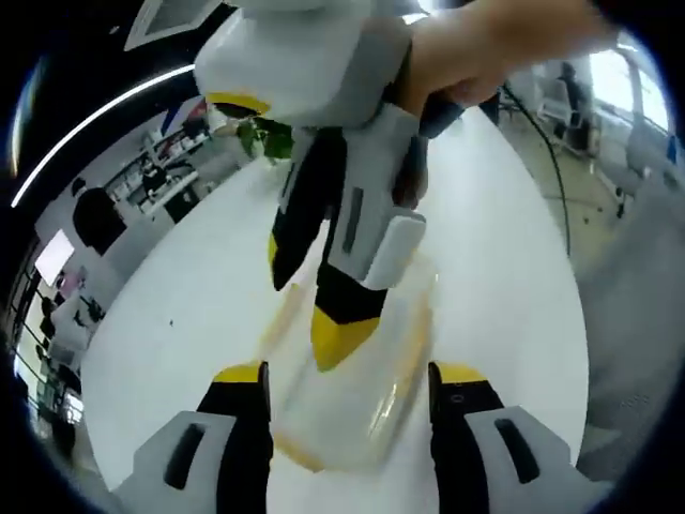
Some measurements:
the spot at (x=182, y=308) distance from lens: 34.2 cm.
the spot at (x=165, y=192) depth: 259.5 cm.
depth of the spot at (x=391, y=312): 23.2 cm.
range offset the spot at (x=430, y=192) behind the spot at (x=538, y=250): 15.6 cm.
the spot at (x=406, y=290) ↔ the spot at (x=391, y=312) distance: 3.1 cm.
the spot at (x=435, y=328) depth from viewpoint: 20.3 cm.
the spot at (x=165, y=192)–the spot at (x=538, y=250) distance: 406.2 cm.
